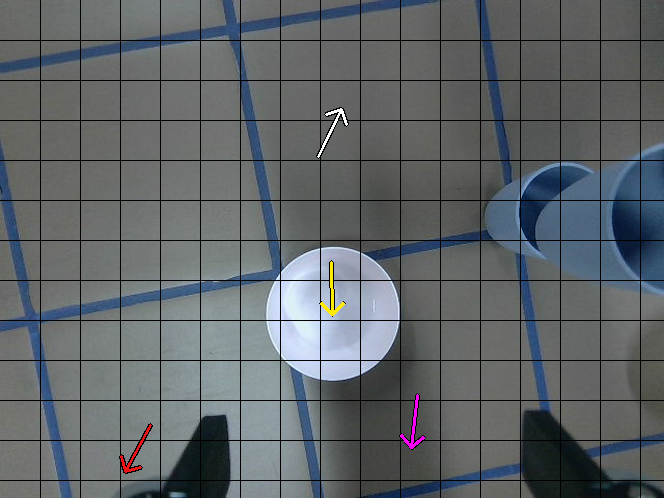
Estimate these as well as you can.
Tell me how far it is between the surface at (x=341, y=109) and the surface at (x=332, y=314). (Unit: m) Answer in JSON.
{"answer_m": 0.199}

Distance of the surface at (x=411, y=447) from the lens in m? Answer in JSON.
{"answer_m": 0.491}

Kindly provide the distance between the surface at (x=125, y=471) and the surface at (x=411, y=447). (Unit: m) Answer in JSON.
{"answer_m": 0.285}

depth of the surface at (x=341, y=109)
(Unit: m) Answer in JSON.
{"answer_m": 0.467}

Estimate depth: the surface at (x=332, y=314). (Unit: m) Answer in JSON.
{"answer_m": 0.472}

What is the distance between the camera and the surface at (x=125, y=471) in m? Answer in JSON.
{"answer_m": 0.476}

